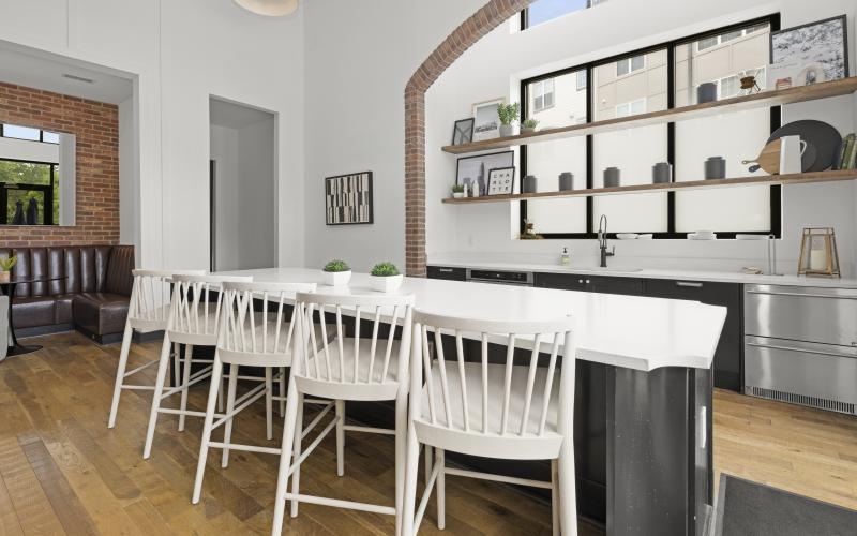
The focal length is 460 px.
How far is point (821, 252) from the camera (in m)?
3.19
